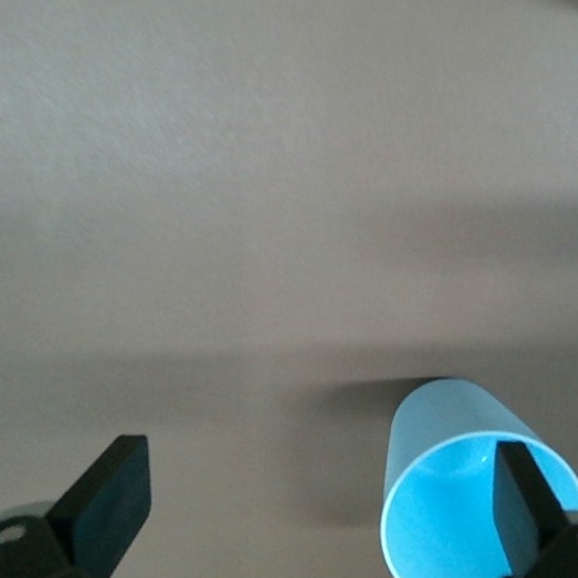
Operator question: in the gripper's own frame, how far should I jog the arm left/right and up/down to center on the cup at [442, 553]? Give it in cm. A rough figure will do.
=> It's 5 cm to the right and 7 cm down in the gripper's frame.
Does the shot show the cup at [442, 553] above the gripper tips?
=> No.
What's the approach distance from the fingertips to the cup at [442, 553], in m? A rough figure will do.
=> About 0.07 m.
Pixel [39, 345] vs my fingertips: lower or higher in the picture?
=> In the picture, pixel [39, 345] appears higher than the fingertips.
